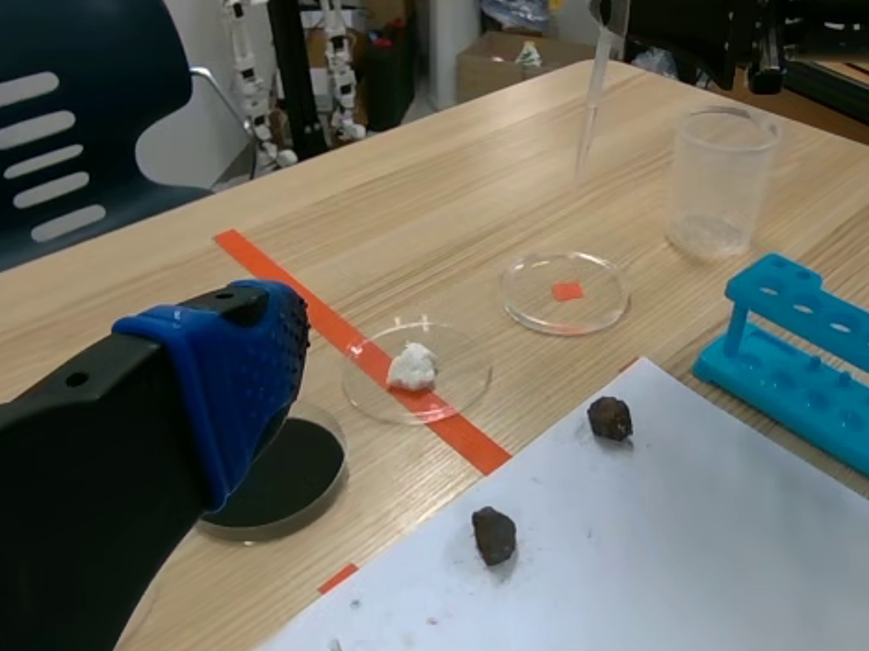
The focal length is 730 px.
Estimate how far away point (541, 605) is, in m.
0.33
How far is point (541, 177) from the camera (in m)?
0.66
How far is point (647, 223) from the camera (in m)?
0.60
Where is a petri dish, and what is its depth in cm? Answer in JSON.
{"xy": [563, 293], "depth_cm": 52.0}
